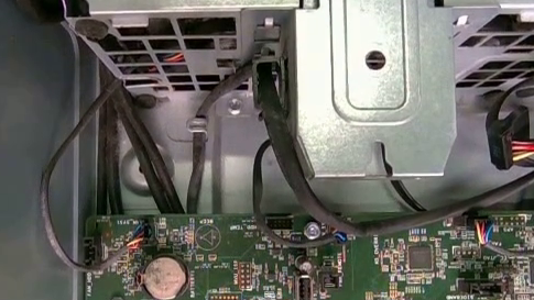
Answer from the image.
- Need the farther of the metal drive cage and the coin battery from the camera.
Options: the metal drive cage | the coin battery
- the coin battery
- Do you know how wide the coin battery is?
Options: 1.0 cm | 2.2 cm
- 2.2 cm
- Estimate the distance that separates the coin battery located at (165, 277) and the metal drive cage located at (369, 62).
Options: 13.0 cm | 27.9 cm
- 13.0 cm
